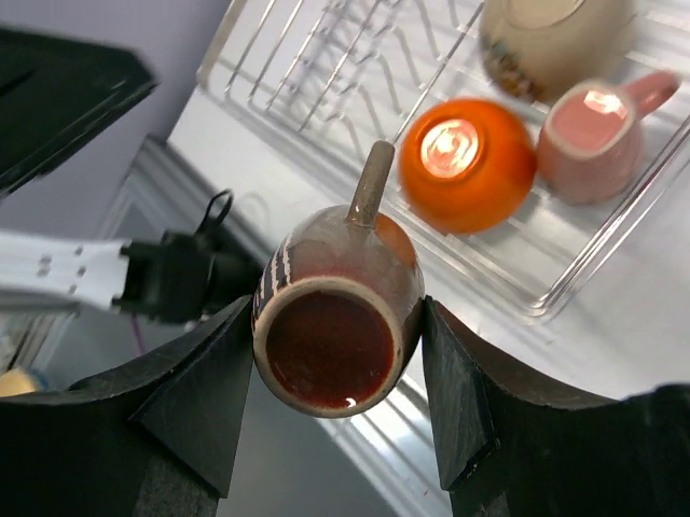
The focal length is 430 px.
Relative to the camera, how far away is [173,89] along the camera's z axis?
0.617m

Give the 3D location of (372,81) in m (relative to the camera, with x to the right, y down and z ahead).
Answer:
(0.020, -0.189, 0.455)

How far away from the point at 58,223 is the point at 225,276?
1.169ft

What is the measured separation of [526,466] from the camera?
58 millimetres

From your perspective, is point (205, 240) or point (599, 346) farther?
point (205, 240)

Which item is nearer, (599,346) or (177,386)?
(177,386)

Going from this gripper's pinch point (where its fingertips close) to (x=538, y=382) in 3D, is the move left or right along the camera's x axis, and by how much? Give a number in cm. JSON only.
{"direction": "right", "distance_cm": 3.9}

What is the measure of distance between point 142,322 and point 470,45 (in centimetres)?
54.7

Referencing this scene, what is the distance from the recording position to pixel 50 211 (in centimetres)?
60.5

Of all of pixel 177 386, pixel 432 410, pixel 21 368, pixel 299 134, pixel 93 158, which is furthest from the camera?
pixel 21 368

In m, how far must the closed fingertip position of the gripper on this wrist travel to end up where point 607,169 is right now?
0.211

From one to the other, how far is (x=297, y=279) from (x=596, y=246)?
30.7 cm

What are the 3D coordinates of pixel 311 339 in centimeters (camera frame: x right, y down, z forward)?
(-1.2, 2.3, 11.8)

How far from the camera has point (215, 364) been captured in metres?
0.100

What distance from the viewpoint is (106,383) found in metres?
0.076

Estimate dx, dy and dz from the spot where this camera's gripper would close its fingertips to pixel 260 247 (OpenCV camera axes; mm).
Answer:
(-106, -30, 360)

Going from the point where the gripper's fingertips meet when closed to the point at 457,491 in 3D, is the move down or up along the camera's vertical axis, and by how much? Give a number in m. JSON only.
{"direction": "down", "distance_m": 0.032}

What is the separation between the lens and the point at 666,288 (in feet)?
1.027

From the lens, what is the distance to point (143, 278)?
38.4cm

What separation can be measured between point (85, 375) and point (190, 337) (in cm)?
69.0

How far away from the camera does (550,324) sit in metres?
0.349

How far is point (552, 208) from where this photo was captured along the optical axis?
356 millimetres

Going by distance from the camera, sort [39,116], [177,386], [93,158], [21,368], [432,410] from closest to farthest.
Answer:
[177,386] → [432,410] → [39,116] → [93,158] → [21,368]

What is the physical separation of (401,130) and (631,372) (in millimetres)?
292

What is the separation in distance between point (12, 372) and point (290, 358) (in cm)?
79.2

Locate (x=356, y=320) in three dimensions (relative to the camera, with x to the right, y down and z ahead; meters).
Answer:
(0.001, 0.017, 0.115)

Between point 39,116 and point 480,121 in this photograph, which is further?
point 480,121
